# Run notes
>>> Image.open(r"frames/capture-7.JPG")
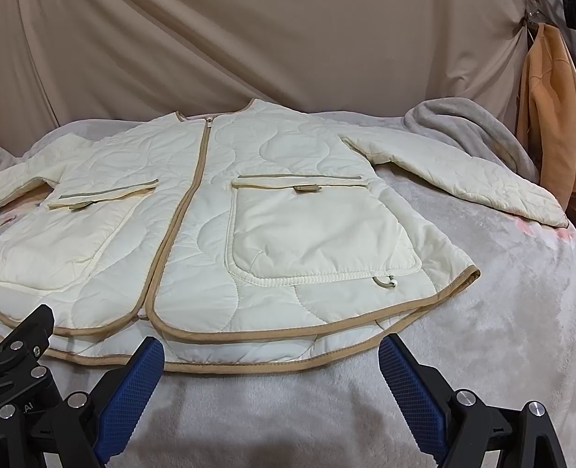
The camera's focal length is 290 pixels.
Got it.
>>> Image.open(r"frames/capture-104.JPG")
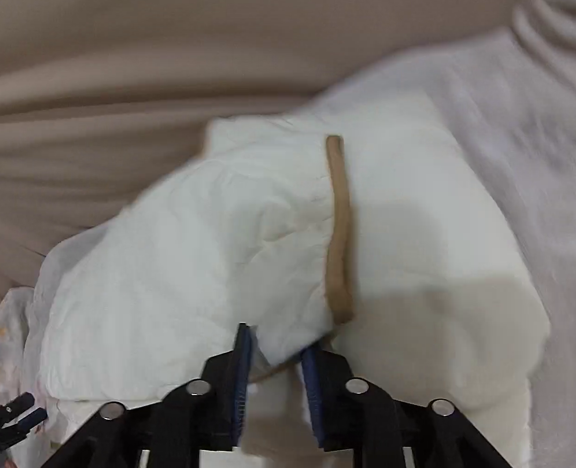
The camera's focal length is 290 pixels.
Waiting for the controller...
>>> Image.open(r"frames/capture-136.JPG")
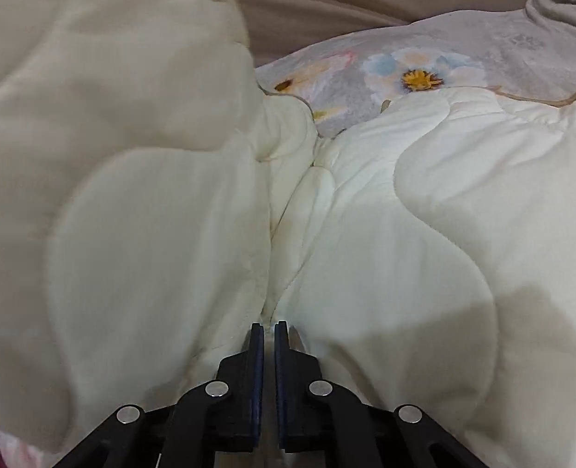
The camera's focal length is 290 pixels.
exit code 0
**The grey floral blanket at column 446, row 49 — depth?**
approx. 304 mm

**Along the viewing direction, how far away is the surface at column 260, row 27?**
approx. 467 mm

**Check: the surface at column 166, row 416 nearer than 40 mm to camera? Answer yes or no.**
no

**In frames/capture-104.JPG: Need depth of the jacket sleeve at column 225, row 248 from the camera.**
approx. 162 mm

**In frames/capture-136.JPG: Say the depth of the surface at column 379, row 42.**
approx. 374 mm

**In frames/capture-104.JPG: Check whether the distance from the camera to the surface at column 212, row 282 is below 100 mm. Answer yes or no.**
no

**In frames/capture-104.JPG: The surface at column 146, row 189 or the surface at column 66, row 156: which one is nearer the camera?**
the surface at column 66, row 156

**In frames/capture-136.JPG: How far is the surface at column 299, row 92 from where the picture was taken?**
approx. 391 mm

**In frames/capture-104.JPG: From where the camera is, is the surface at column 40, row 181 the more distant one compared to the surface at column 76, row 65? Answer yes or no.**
yes

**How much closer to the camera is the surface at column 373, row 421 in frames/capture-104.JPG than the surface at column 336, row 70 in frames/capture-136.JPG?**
304 mm

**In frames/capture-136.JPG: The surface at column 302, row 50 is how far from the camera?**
approx. 501 mm

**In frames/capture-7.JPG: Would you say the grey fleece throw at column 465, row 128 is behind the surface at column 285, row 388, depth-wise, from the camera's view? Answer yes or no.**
yes

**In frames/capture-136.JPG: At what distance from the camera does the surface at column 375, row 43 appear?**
approx. 375 mm

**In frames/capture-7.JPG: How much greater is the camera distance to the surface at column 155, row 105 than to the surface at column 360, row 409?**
approx. 353 mm

